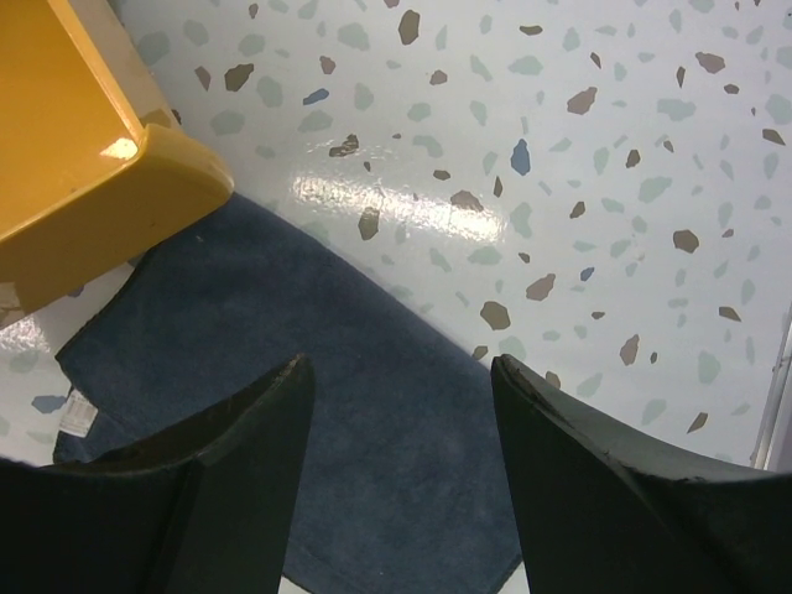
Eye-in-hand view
fingertips to the dark blue cloth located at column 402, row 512, forward component along the approach axis only?
12 mm.
